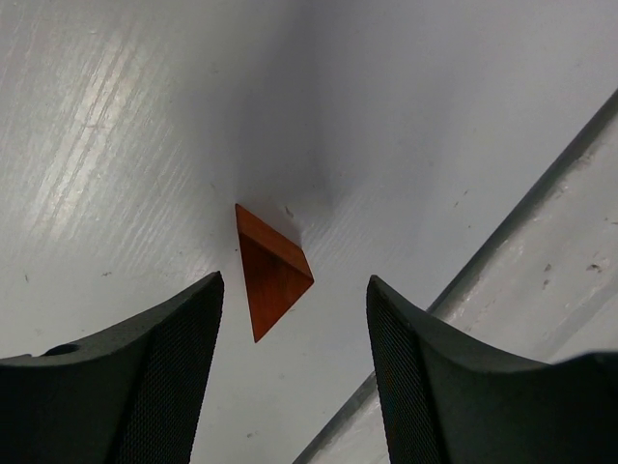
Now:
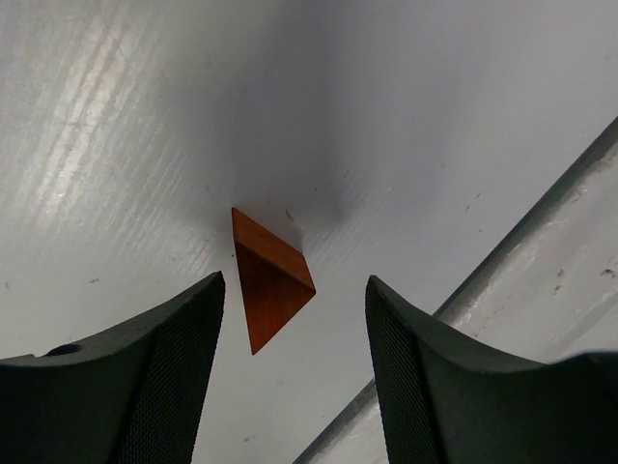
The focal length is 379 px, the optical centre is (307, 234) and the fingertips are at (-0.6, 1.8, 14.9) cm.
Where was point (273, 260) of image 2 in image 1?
[273, 250]
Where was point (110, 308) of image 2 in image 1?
[121, 301]
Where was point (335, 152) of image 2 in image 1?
[330, 152]
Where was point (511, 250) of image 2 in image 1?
[499, 245]
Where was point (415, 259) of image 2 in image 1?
[409, 254]
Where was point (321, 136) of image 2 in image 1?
[317, 138]
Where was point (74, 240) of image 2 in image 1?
[90, 235]
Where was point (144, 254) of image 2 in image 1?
[154, 248]
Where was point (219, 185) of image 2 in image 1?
[224, 183]
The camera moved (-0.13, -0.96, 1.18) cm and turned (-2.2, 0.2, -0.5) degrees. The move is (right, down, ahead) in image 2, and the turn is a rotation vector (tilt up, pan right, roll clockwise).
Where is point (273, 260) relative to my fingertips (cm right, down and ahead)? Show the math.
In image 1: (273, 250)
Lens distortion: small
Corrected for the turn = (273, 250) rotated by (2.2, -0.2, 0.5) degrees = (272, 235)
Parallax in y = 235 - 260 = -25 px
Pixels from centre = 235 - 234 = 1 px
Depth = (focal length * move down - pixels from centre * move ahead) / parallax = (379 * (-0.96) - 1 * 1.18) / (-25) = (-363.84 - 1.18) / (-25) = -365.02 / (-25) = 14.6 cm
Right of the camera = (x - centre x) * depth / focal length = (273 - 307) * 14.6 / 379 = -1.3 cm
Down from the camera = (y - centre y) * depth / focal length = (260 - 234) * 14.6 / 379 = 1.0 cm
Offset = (right, down, depth) - fingertips = (-1.3, 1.0, 14.6) - (-0.6, 1.8, 14.9) = (-0.7, -0.8, -0.3) cm
Would the fingertips close on that exact spot? yes
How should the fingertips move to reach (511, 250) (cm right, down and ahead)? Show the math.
In image 1: (499, 245)
Lens distortion: small
Corrected for the turn = (499, 245) rotated by (2.2, -0.2, 0.5) degrees = (497, 232)
Parallax in y = 232 - 250 = -18 px
Pixels from centre = 232 - 234 = -2 px
Depth = (focal length * move down - pixels from centre * move ahead) / parallax = (379 * (-0.96) - (-2) * 1.18) / (-18) = (-363.84 - (-2.36)) / (-18) = -361.48 / (-18) = 20.1 cm
Right of the camera = (x - centre x) * depth / focal length = (511 - 307) * 20.1 / 379 = 10.8 cm
Down from the camera = (y - centre y) * depth / focal length = (250 - 234) * 20.1 / 379 = 0.8 cm
Offset = (right, down, depth) - fingertips = (10.8, 0.8, 20.1) - (-0.6, 1.8, 14.9) = (11.4, -1.0, 5.2) cm
Would the fingertips close on that exact spot? no
